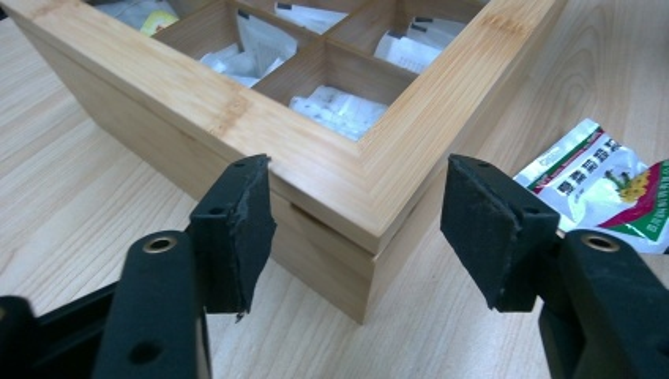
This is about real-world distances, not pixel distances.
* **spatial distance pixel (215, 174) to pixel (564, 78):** 0.268 meters
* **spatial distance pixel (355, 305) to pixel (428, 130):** 0.078 meters
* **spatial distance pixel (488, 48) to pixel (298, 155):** 0.092 meters
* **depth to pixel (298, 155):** 0.105 meters
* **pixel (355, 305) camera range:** 0.143 meters
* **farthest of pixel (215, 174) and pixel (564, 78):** pixel (564, 78)
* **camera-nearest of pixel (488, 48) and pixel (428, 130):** pixel (428, 130)
